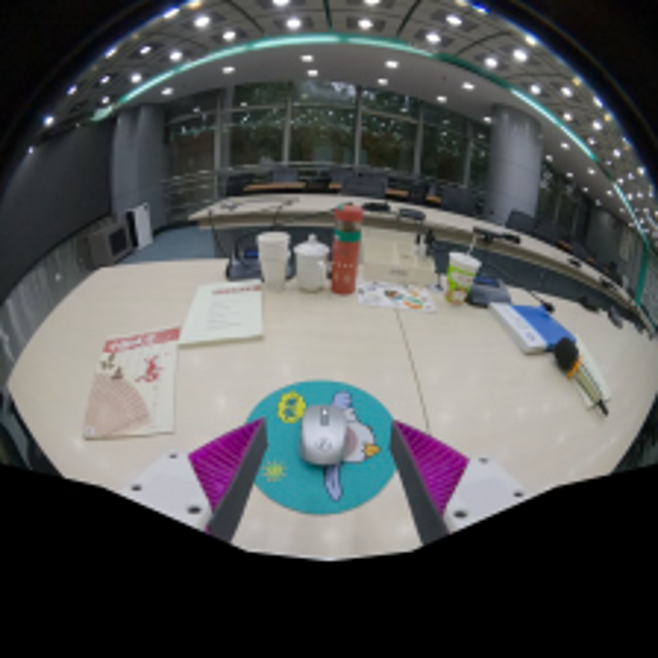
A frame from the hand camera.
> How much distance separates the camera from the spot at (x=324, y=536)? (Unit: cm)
21.9 cm, roughly.
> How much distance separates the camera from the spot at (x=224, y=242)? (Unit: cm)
243.4 cm, roughly.
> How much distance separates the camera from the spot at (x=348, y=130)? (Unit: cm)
382.0 cm, roughly.
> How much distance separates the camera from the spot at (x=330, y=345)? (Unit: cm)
49.9 cm, roughly.
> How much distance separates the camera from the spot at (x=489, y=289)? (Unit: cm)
67.7 cm, roughly.
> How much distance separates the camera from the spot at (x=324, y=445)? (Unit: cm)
29.0 cm, roughly.
